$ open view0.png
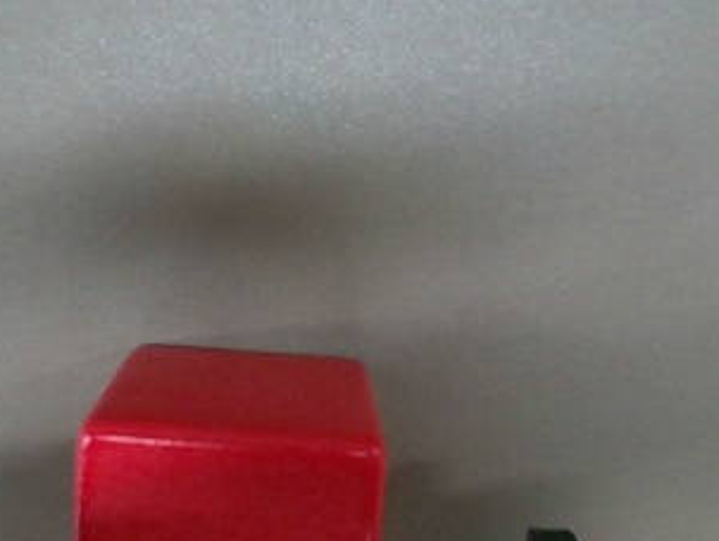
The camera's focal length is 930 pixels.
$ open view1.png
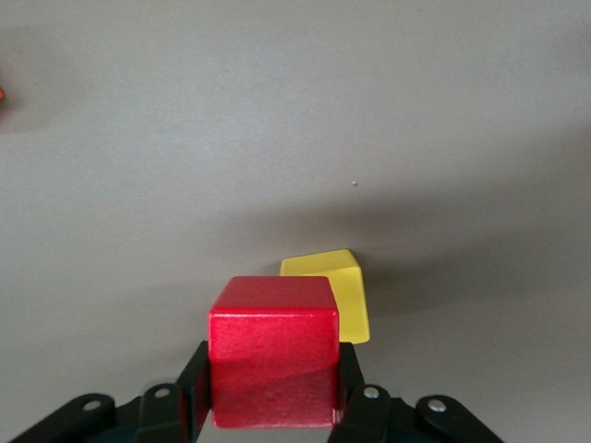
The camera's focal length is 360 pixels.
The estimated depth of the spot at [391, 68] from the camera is 24 cm.
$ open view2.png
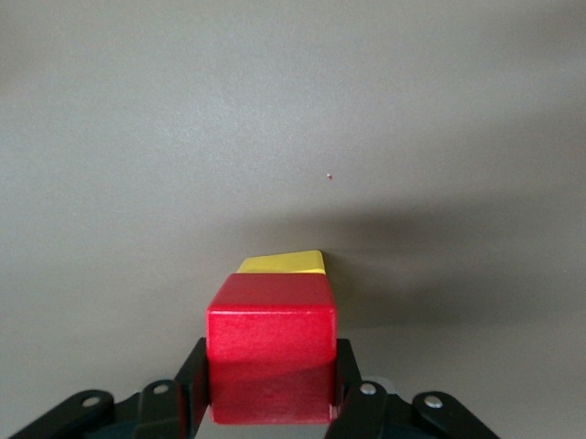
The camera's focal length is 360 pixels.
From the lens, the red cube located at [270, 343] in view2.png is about 14 cm away.
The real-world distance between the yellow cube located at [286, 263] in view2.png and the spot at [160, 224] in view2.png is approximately 9 cm.
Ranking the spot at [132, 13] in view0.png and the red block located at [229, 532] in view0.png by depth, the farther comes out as the spot at [132, 13] in view0.png.
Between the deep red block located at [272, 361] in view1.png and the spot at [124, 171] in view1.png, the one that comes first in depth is the deep red block located at [272, 361] in view1.png.
